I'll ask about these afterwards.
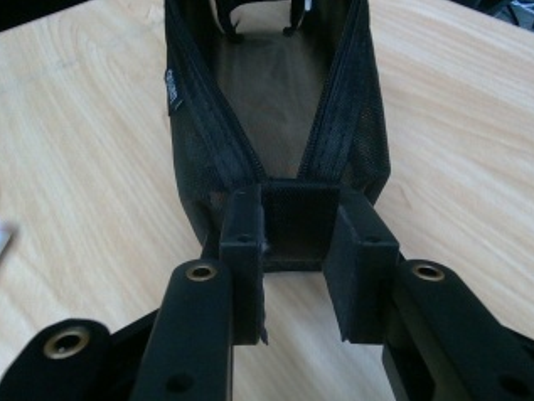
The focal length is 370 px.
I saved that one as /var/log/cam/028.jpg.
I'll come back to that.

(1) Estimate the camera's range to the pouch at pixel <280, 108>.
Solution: 22.1 cm.
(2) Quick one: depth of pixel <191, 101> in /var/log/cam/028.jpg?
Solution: 11.2 cm.
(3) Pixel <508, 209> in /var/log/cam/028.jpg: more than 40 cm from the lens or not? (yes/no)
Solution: No.
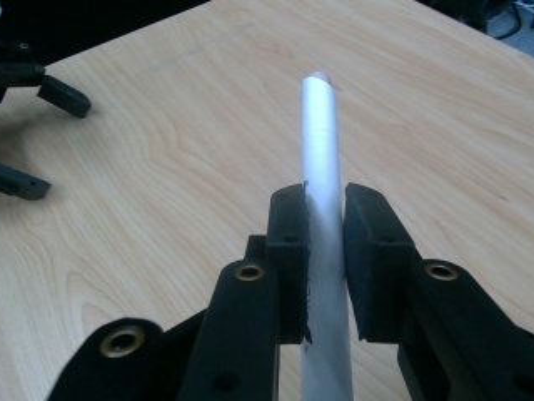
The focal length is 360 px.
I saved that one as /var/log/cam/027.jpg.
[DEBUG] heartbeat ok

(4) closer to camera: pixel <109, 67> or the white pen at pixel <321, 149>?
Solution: The white pen at pixel <321, 149>.
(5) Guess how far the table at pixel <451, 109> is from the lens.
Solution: 32.9 cm.
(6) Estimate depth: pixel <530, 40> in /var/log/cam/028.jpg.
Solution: 26.2 cm.
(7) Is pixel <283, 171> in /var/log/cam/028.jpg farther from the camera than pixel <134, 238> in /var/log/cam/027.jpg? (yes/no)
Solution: No.
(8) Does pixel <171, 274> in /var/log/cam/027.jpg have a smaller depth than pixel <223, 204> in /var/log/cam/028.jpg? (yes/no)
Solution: No.
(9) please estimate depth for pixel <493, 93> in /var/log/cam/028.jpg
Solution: 22.8 cm.
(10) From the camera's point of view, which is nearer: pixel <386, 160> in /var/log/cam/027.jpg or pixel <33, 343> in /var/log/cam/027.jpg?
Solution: Pixel <33, 343> in /var/log/cam/027.jpg.
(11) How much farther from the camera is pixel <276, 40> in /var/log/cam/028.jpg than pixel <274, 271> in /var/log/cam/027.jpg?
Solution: 19.6 cm.
